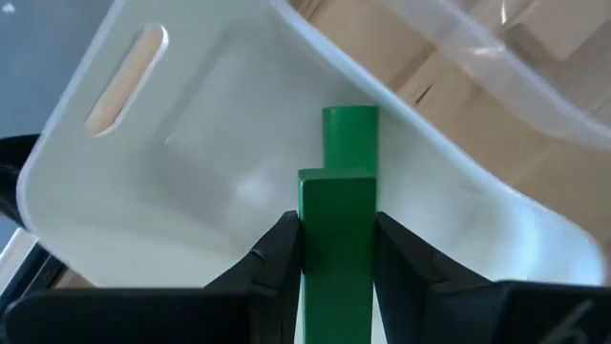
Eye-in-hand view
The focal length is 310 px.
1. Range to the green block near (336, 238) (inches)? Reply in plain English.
The green block near (336, 238) lies at roughly 3.6in from the camera.
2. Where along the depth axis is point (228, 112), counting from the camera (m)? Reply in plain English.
Point (228, 112) has a depth from the camera of 0.188m.
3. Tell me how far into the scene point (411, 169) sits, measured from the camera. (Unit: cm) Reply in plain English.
The camera sees point (411, 169) at a depth of 18.3cm.
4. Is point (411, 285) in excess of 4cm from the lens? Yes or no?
yes
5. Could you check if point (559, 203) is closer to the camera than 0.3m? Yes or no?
yes
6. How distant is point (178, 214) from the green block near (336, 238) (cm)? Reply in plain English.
The straight-line distance between the green block near (336, 238) and point (178, 214) is 14.1cm.
